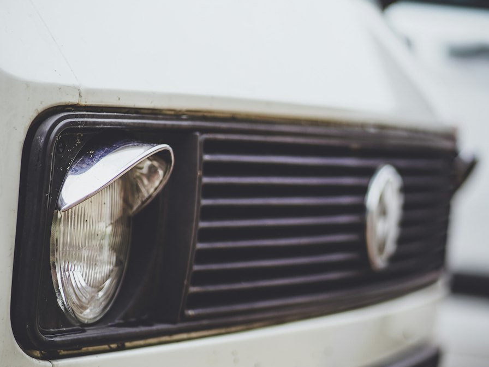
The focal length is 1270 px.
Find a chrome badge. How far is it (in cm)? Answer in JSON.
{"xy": [383, 215], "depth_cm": 177.6}
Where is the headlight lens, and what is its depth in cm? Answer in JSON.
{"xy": [101, 222], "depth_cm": 142.2}
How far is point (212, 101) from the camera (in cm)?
148.9
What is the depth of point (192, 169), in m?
1.46
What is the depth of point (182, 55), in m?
1.50
